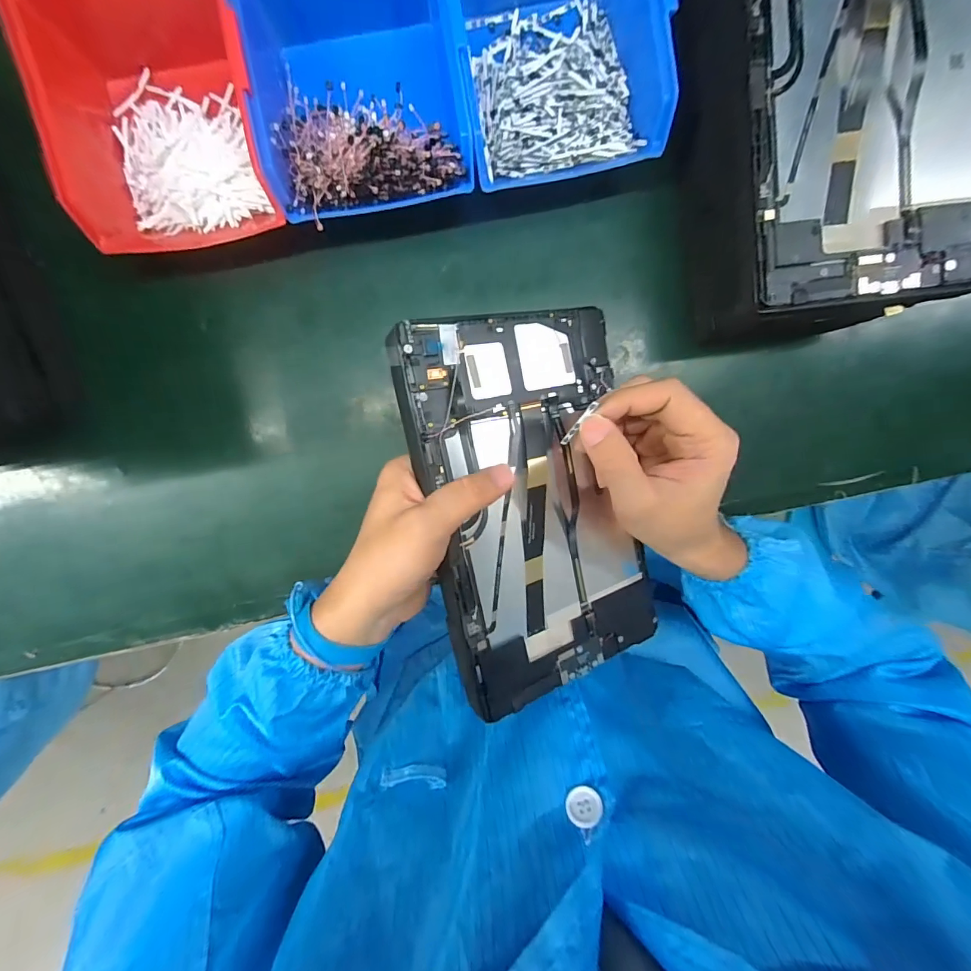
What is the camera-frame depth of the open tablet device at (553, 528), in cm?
28.1
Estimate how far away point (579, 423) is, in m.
0.25
